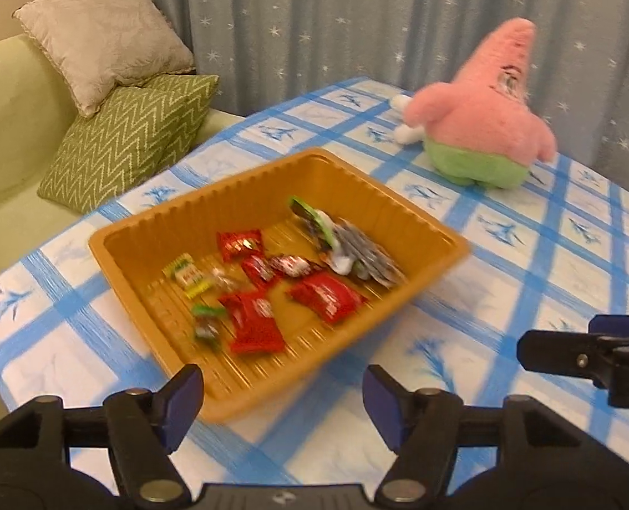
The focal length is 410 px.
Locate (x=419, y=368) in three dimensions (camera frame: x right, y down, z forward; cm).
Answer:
(9.0, 9.6, 33.7)

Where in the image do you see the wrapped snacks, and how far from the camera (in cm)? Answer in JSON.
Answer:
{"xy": [254, 309], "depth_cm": 33.4}

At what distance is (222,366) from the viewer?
0.318 meters

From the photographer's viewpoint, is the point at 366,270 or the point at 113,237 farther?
the point at 366,270

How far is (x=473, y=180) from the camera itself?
550mm

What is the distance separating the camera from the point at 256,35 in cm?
104.1

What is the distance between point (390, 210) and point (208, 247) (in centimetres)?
18.6

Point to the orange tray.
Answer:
(410,282)

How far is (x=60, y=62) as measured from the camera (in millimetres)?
886

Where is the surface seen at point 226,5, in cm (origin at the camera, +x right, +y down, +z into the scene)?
(-24.1, -73.2, 102.9)

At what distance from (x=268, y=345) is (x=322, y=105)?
53.1cm

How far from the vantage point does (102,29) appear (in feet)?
3.053

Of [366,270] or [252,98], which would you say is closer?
[366,270]

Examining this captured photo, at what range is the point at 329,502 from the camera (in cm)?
5.7

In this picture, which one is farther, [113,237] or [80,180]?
[80,180]

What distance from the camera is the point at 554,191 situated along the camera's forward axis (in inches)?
23.27

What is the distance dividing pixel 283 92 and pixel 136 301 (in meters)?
0.924

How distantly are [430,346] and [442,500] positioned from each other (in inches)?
12.27

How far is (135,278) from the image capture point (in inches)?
14.15
